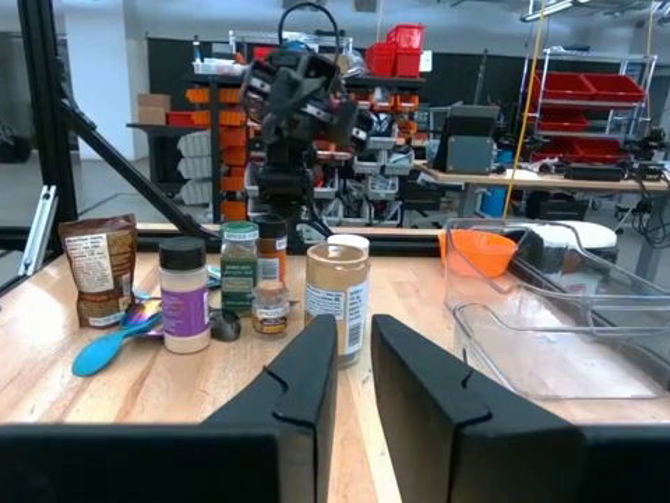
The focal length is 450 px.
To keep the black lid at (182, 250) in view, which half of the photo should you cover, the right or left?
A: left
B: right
B

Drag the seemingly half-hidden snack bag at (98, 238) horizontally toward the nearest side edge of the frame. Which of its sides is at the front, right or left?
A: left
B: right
A

